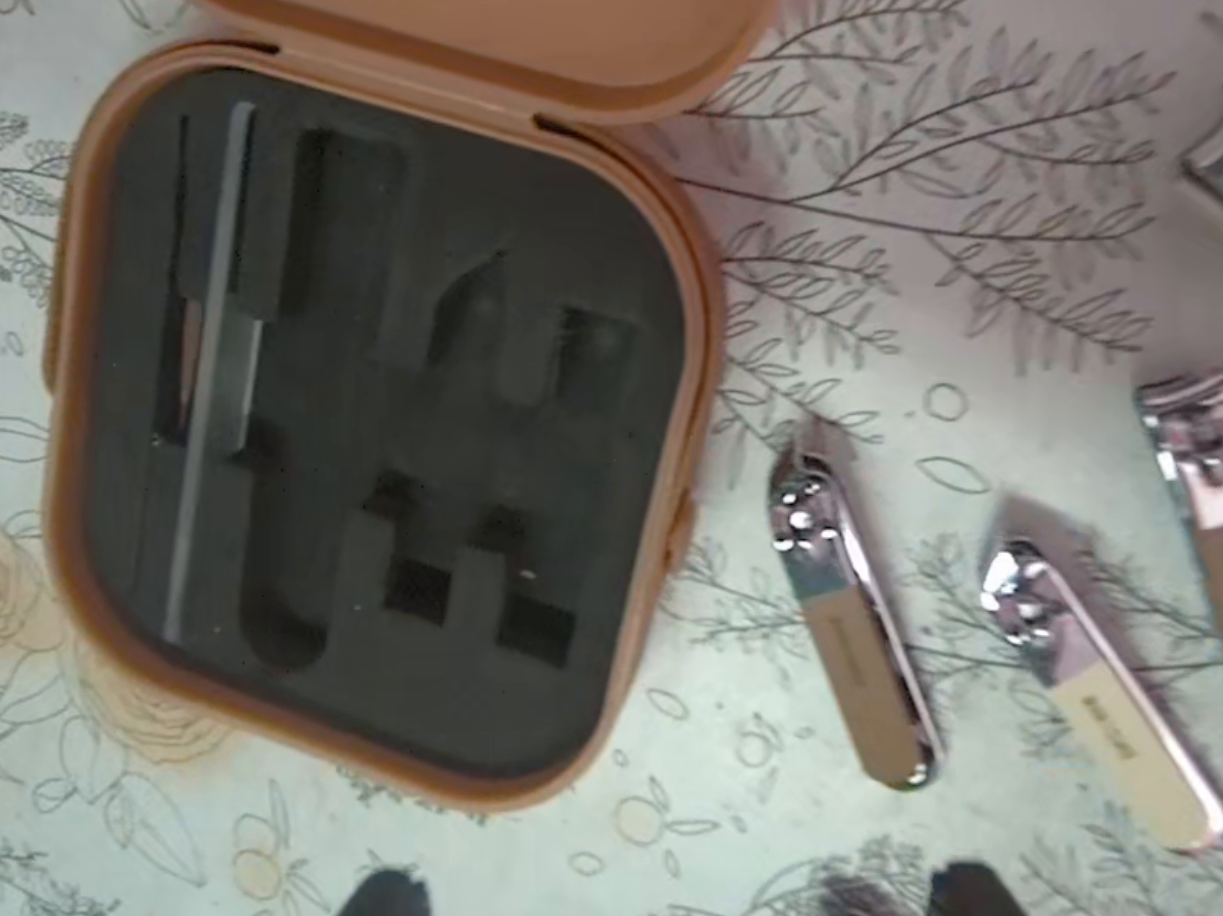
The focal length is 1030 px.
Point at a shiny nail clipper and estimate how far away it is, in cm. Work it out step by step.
Location: (1133, 742)
Opposite edges: (995, 551), (1206, 845)
Apparent size = √((1206 − 995)² + (845 − 551)²) = 362 px
True size ≈ 5.8 cm
Depth = focal length × true size ÷ apparent size = 1030 × 5.8 ÷ 362 = 16.5 cm
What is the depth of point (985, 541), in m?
0.169
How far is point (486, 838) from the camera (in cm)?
19.7
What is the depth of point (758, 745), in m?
0.184
